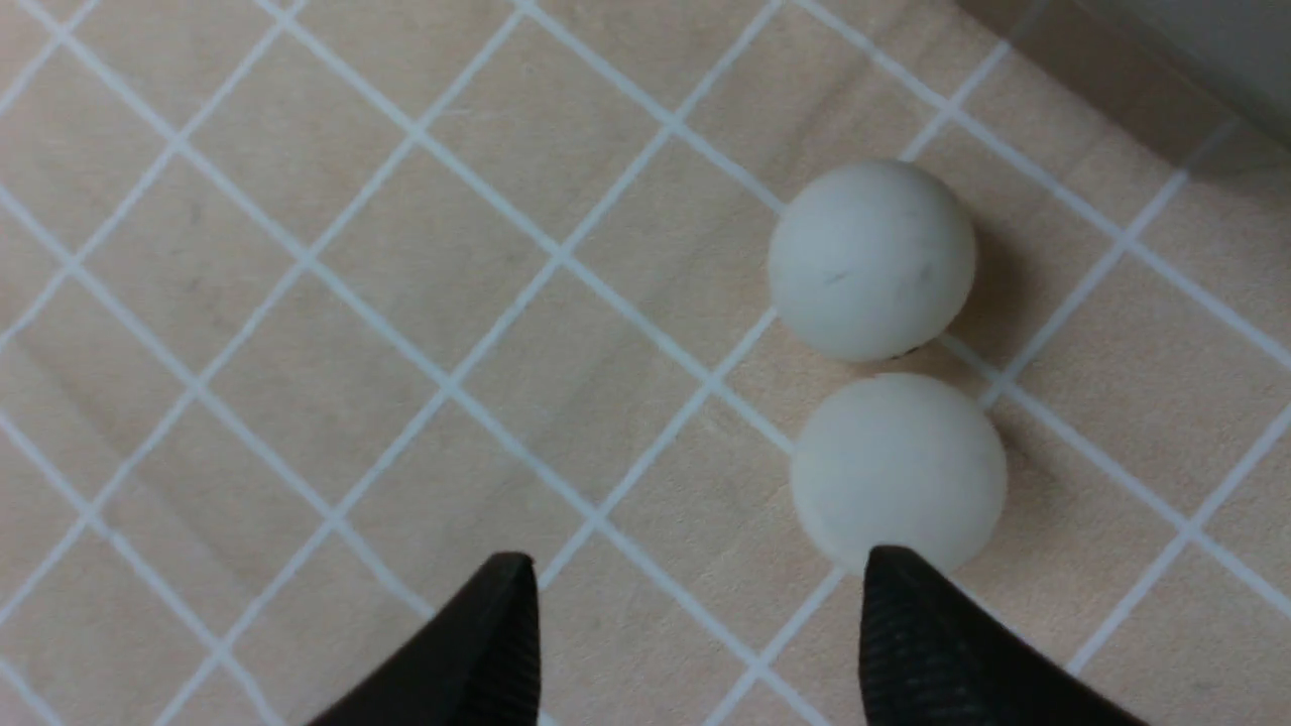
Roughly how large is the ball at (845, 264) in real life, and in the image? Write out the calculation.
Actual span ≈ 3.8 cm
Opposite edges: (769, 277), (973, 243)
Span in pixels = sqrt((973 - 769)^2 + (277 - 243)^2) = 207 px
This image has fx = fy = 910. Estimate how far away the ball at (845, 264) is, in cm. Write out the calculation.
Distance from the camera = focal length * actual span / span in pixels = 910 * 3.8 / 207 = 16.7 cm
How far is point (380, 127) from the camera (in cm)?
22.3
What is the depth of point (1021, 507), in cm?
19.3
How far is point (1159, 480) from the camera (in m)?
0.19
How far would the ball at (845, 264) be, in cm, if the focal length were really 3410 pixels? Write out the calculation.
Distance from the camera = focal length * actual span / span in pixels = 3410 * 3.8 / 207 = 62.6 cm
